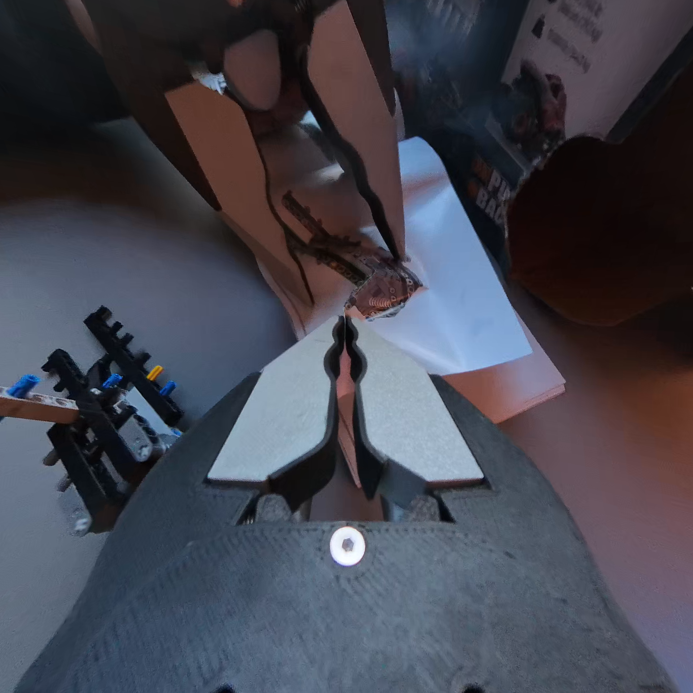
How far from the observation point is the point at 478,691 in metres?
0.04

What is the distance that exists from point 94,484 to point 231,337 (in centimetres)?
10.4

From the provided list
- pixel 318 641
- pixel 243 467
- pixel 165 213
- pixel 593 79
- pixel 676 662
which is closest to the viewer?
pixel 318 641

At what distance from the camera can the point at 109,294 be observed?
8.48 inches

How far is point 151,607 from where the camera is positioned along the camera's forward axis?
0.04m

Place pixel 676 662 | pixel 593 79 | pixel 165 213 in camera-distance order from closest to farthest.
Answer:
pixel 593 79 → pixel 676 662 → pixel 165 213

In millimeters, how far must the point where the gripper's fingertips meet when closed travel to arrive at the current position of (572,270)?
140

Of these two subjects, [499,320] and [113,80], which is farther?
[499,320]

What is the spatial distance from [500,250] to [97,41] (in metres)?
0.20

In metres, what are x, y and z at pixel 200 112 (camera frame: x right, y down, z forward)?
(-0.056, -0.090, 0.112)

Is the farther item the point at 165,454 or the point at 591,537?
the point at 591,537

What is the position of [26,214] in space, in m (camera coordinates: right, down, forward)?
(-0.273, -0.112, 0.248)

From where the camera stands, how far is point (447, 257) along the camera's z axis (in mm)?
176

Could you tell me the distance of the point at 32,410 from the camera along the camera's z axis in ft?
0.39

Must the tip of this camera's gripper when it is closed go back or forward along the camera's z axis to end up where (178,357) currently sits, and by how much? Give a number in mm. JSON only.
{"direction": "forward", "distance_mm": 42}

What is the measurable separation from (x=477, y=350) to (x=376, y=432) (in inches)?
4.27

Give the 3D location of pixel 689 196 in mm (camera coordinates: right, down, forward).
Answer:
(167, -73, 142)

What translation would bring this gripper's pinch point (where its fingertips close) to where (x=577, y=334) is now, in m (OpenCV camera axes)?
(0.136, 0.007, 0.018)

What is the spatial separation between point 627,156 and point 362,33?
0.14 m

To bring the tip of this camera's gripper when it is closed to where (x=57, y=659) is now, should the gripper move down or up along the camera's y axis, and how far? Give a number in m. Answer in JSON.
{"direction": "down", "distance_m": 0.058}

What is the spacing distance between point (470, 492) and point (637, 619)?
15.5cm

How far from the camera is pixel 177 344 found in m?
0.20

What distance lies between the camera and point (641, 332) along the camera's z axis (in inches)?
6.56

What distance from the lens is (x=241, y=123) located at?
11.6 cm

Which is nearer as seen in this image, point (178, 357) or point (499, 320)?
point (499, 320)

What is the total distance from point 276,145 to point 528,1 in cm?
13.7

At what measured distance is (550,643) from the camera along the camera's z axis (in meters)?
0.04
